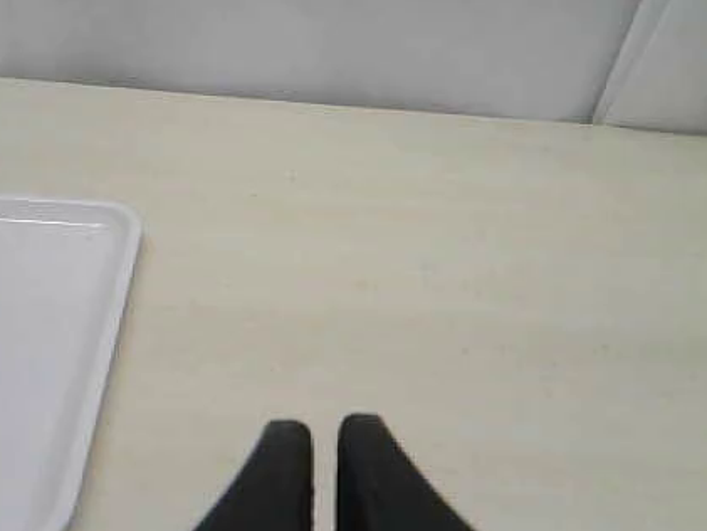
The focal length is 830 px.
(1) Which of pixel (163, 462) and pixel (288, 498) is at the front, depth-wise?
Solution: Pixel (288, 498)
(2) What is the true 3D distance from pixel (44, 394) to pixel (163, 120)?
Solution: 0.318 m
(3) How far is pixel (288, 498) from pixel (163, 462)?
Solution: 0.282 m
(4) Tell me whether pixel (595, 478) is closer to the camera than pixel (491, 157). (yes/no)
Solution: Yes
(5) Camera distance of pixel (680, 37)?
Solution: 0.672 m
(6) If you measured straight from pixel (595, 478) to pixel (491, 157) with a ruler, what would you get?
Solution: 0.324 m
